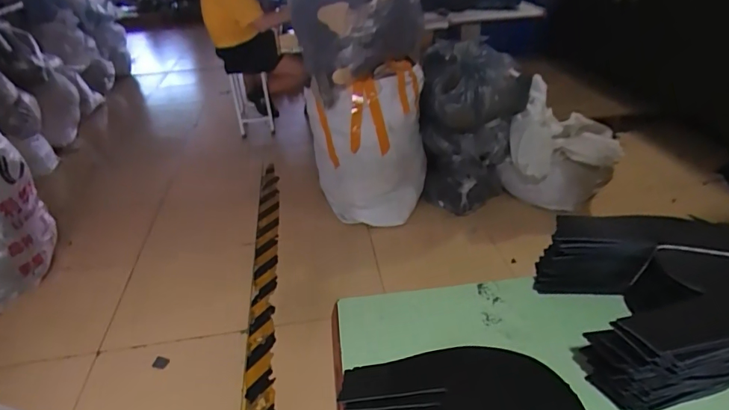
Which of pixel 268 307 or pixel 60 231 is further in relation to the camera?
pixel 60 231

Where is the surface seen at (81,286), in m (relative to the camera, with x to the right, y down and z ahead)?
(-1.175, 0.336, 1.868)

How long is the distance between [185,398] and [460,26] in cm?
196.4

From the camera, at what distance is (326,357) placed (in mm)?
1477

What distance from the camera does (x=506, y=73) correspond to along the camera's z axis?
1.791 m

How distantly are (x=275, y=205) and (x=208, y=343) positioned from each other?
789 millimetres

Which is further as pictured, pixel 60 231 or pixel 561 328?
pixel 60 231

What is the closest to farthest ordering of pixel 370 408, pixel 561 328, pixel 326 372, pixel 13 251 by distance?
1. pixel 370 408
2. pixel 561 328
3. pixel 326 372
4. pixel 13 251

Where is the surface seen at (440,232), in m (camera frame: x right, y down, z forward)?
(0.328, 0.118, 1.948)

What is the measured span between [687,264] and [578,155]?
148.8 centimetres

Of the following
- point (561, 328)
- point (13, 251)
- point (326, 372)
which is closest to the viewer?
point (561, 328)

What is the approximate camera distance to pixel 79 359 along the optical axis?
4.954ft

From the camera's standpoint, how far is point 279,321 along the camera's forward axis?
157.8 centimetres

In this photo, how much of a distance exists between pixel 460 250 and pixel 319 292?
0.632 metres

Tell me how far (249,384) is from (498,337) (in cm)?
106.6

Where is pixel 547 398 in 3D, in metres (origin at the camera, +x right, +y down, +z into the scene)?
(0.198, 0.208, 0.486)

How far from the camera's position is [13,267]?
1617mm

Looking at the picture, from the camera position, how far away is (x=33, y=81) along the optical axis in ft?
7.569

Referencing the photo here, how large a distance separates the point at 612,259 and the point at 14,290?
6.513ft

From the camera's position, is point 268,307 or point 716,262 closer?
point 716,262

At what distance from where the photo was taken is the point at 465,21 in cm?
212.4

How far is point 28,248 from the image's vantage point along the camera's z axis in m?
1.670

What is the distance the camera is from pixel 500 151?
1984 mm
